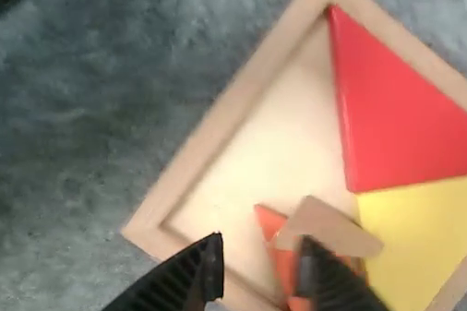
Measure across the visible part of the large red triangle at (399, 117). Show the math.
True size ≈ 4.6 cm
Edges: (347, 181), (429, 82)
Size in pixels = √((429 - 347)² + (181 - 82)²) = 129 px
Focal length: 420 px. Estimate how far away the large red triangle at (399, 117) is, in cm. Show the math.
Distance = focal length × true size / size in pixels = 420 × 4.6 / 129 = 15.0 cm
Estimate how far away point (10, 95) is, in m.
0.147
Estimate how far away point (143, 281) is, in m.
0.102
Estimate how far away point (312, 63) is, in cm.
15.4
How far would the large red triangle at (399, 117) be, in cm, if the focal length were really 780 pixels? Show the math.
Distance = focal length × true size / size in pixels = 780 × 4.6 / 129 = 27.8 cm
